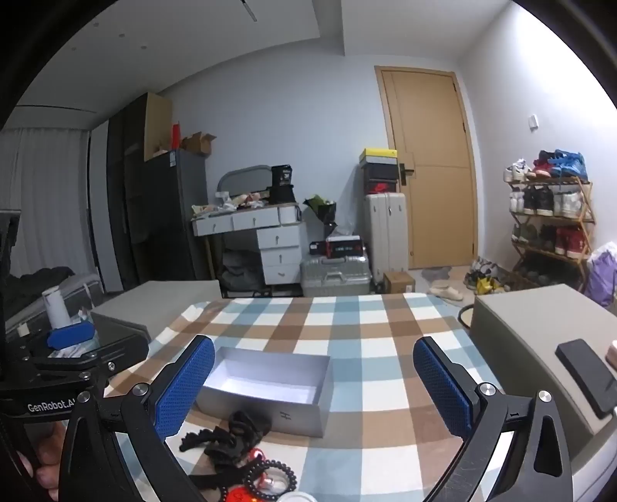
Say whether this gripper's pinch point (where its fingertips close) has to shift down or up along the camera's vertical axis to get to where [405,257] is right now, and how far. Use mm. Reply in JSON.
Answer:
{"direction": "up", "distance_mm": 120}

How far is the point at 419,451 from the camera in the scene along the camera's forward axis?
0.622 ft

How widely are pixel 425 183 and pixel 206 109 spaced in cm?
246.2

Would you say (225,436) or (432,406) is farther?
(432,406)

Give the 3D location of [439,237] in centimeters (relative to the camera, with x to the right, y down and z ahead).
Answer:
(123.6, -30.8, 212.3)

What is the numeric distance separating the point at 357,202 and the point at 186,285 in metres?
1.75

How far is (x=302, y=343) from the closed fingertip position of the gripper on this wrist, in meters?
0.35

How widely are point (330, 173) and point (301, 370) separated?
204.3 cm

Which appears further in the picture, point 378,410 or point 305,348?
point 305,348

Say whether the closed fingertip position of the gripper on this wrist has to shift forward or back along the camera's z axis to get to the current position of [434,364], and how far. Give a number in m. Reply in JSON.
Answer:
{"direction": "back", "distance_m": 0.046}

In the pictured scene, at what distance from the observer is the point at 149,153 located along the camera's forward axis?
1817 millimetres

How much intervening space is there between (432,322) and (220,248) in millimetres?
2204

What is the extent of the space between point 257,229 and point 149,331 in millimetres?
1436

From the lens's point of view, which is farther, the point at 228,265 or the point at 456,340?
the point at 228,265

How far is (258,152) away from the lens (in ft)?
6.87

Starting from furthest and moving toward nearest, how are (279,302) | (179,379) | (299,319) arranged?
(279,302)
(299,319)
(179,379)

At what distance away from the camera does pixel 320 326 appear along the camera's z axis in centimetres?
52.1

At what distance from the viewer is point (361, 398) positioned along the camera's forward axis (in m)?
0.30

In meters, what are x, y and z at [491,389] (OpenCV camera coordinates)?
(0.063, 0.043, 0.059)

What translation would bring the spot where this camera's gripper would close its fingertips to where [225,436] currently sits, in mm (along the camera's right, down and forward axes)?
(-100, 148, 69)

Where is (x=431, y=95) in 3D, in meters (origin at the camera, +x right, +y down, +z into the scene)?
(1.173, -1.751, 1.718)

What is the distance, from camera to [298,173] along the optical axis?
211.4 cm

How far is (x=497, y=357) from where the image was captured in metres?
0.32

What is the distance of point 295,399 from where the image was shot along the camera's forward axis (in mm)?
306

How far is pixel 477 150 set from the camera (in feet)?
5.86

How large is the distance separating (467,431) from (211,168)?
2.66 meters

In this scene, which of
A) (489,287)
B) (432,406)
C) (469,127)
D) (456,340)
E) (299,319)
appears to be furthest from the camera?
(469,127)
